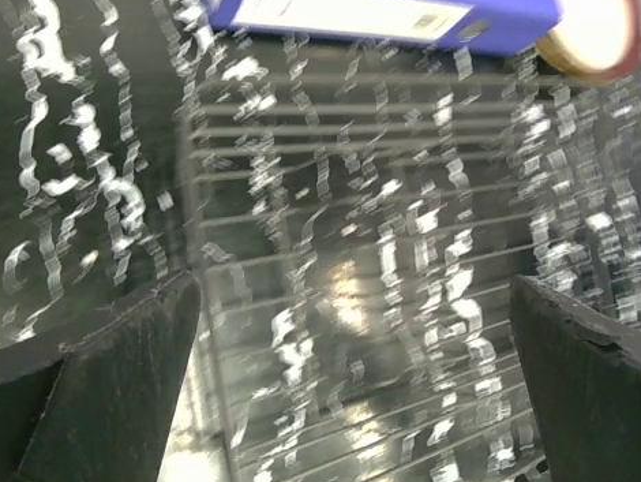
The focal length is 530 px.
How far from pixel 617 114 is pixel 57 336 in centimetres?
66.9

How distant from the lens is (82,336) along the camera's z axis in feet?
0.32

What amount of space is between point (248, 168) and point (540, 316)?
0.30m

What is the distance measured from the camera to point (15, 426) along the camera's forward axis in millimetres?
74

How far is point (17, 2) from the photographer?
33.7cm

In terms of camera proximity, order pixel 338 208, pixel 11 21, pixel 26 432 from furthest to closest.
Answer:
pixel 338 208 → pixel 11 21 → pixel 26 432

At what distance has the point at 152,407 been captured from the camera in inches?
4.72

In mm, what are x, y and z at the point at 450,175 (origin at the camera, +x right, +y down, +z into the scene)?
(120, -60, 481)

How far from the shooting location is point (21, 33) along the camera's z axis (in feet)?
1.11

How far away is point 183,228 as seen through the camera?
1.219 ft

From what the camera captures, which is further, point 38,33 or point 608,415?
point 38,33

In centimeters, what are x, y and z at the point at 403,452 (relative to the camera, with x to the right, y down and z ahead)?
(6.7, 17.1, 43.4)

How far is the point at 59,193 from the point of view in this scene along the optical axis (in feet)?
1.11

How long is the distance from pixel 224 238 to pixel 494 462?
31.5 centimetres

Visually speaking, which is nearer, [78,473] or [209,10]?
[78,473]

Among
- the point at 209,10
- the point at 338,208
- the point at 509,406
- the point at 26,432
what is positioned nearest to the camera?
the point at 26,432

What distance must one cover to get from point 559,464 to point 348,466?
0.33 metres

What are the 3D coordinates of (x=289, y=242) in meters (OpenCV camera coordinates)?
(-0.022, 0.001, 0.404)

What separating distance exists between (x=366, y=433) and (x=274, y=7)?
0.33 metres

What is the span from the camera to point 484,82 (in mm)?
510

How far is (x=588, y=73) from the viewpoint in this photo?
55.6 centimetres

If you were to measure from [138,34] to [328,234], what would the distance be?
19.6cm

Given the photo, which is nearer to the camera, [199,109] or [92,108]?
[92,108]
